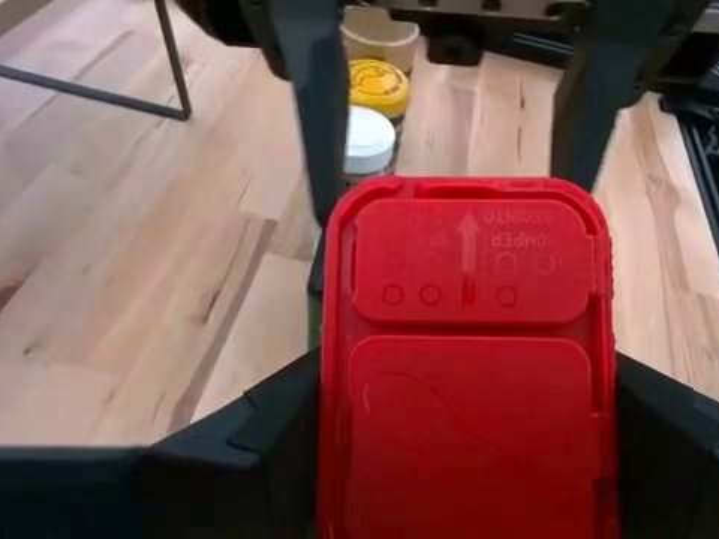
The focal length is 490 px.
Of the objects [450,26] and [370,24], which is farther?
[370,24]

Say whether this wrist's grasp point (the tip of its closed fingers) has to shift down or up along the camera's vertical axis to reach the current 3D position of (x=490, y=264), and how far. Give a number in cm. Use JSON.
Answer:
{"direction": "up", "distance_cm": 2.1}

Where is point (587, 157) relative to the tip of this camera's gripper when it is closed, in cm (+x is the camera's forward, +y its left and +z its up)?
(2.3, -4.2, 5.2)

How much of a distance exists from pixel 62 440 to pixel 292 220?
0.199 m

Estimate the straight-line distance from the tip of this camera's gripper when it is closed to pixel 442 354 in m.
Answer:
0.030

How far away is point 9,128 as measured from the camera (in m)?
0.417

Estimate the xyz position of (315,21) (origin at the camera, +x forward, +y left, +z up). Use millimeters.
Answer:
(142, 12, 71)

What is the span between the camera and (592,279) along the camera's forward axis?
0.078 m

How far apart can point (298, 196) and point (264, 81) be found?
162 mm

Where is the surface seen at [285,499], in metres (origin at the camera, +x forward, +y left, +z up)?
(0.071, 0.011, -0.033)

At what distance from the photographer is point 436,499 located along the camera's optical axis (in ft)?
0.252

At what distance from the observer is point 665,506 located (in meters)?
0.062

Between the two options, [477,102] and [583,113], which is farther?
[477,102]

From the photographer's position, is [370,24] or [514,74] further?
[514,74]

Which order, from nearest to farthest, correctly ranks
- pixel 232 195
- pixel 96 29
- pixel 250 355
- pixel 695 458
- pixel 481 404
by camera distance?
pixel 695 458 → pixel 481 404 → pixel 250 355 → pixel 232 195 → pixel 96 29

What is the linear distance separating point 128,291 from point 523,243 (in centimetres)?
30.9

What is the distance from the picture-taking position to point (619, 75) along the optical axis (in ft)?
0.426

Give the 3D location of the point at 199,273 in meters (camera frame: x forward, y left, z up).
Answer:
(0.345, 0.108, -0.003)

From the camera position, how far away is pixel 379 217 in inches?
3.38

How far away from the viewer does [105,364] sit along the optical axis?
0.989ft

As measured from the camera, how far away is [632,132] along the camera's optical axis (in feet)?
1.651

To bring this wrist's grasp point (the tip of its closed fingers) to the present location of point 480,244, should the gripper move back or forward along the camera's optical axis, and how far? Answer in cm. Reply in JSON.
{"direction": "back", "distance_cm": 2.6}

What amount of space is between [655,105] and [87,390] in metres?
0.622

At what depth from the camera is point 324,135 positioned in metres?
0.142

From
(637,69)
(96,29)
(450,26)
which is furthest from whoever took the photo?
(96,29)

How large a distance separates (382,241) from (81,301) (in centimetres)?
30.1

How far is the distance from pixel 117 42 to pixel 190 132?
0.160 m
